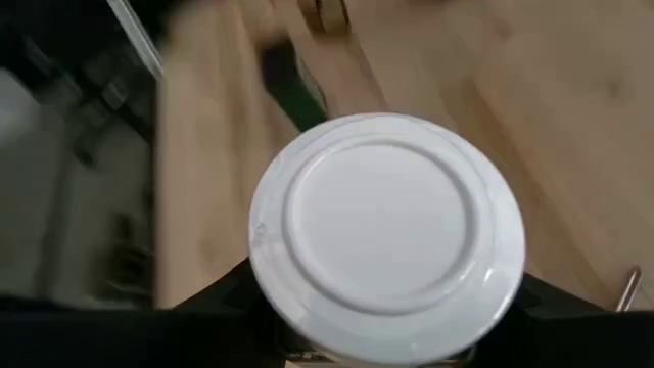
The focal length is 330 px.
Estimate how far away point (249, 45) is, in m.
0.437
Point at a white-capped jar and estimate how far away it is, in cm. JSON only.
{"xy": [388, 240], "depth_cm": 6.4}
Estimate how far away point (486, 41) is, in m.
0.307
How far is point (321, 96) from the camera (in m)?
0.342
